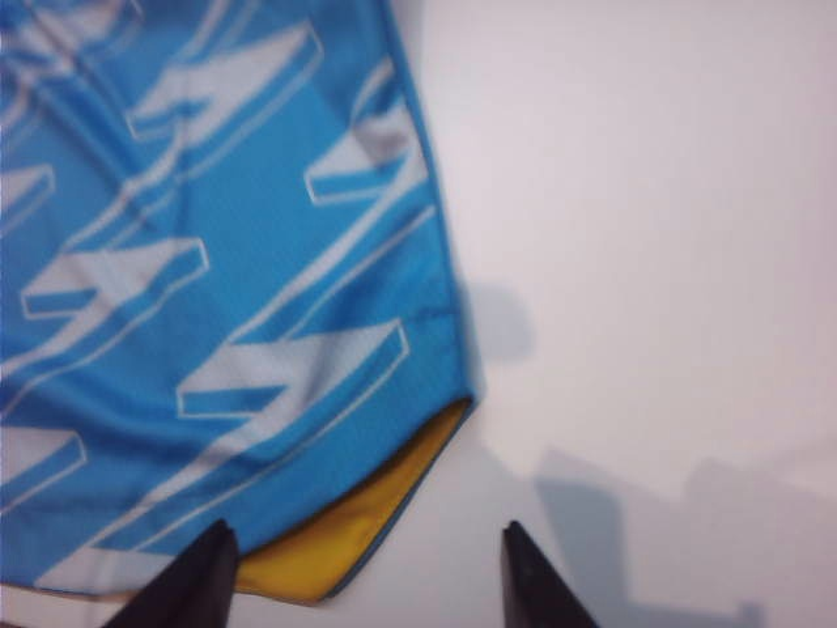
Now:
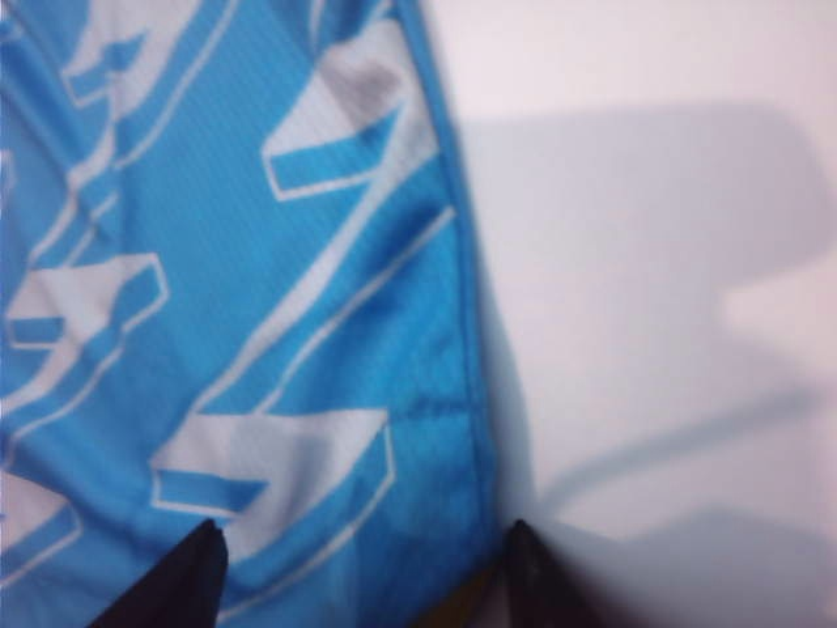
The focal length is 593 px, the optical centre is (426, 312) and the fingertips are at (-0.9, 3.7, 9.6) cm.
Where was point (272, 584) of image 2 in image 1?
[285, 454]
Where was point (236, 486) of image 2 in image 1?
[258, 393]
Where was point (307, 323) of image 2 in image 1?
[329, 278]
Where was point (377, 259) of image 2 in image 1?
[383, 237]
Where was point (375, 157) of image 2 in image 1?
[386, 181]
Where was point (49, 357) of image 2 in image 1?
[70, 322]
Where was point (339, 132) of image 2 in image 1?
[363, 166]
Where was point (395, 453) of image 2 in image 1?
[408, 338]
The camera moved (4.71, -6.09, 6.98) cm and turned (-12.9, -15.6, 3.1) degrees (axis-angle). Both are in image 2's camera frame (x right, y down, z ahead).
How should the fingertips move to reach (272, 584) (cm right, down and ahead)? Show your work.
In image 1: (285, 454)
Lens distortion: small
Corrected for the turn = (285, 454) rotated by (12.9, 15.6, -3.1) degrees = (455, 318)
Disparity in y = 318 − 584 = -266 px
Pixels from centre = 318 − 312 = 6 px
Depth = (focal length × move down − pixels from centre × move ahead) ÷ disparity = (593 × (-6.09) − 6 × 6.98) ÷ (-266) = (-3611.37 − 41.88) ÷ (-266) = -3653.25 ÷ (-266) = 13.7 cm
Right of the camera = (x − centre x) × depth ÷ focal length = (272 − 426) × 13.7 ÷ 593 = -3.6 cm
Down from the camera = (y − centre y) × depth ÷ focal length = (584 − 312) × 13.7 ÷ 593 = 6.3 cm
From the fingertips = (right, down, depth) − fingertips = (-3.6, 6.3, 13.7) − (-0.9, 3.7, 9.6) = (-2.7, 2.6, 4.1) cm
Is that point where the fingertips would close? no
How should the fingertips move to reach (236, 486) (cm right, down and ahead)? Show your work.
In image 1: (258, 393)
Lens distortion: small
Corrected for the turn = (258, 393) rotated by (12.9, 15.6, -3.1) degrees = (426, 262)
Disparity in y = 262 − 486 = -224 px
Pixels from centre = 262 − 312 = -50 px
Depth = (focal length × move down − pixels from centre × move ahead) ÷ disparity = (593 × (-6.09) − (-50) × 6.98) ÷ (-224) = (-3611.37 − (-349)) ÷ (-224) = -3262.37 ÷ (-224) = 14.6 cm
Right of the camera = (x − centre x) × depth ÷ focal length = (236 − 426) × 14.6 ÷ 593 = -4.7 cm
Down from the camera = (y − centre y) × depth ÷ focal length = (486 − 312) × 14.6 ÷ 593 = 4.3 cm
From the fingertips = (right, down, depth) − fingertips = (-4.7, 4.3, 14.6) − (-0.9, 3.7, 9.6) = (-3.8, 0.6, 5.0) cm
Is that point where the fingertips would close? no
